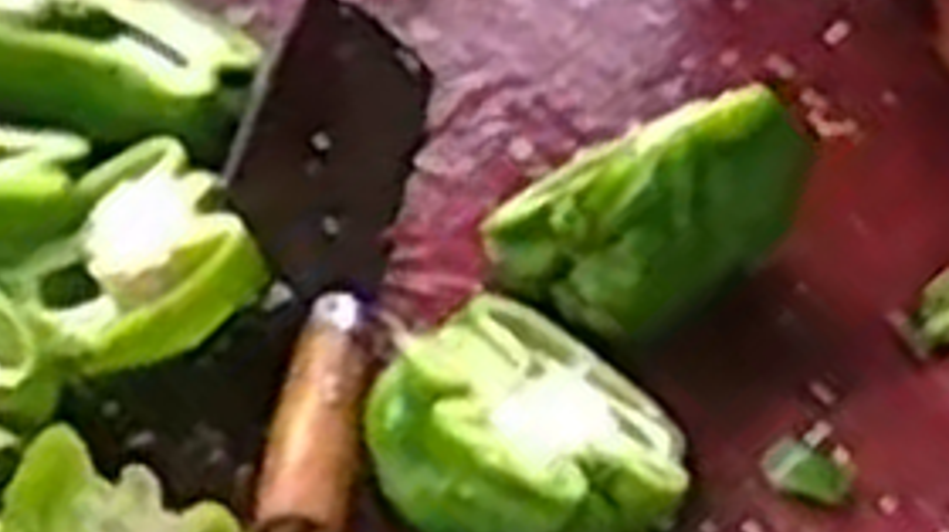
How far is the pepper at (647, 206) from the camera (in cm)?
78.8
